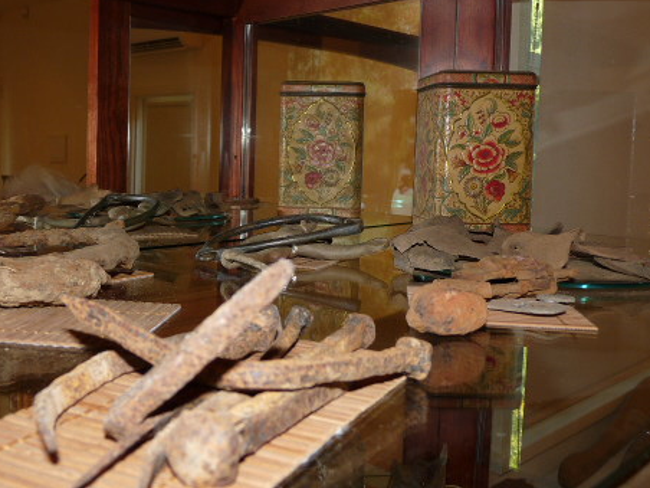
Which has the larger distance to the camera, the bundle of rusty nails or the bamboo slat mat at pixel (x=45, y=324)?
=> bamboo slat mat
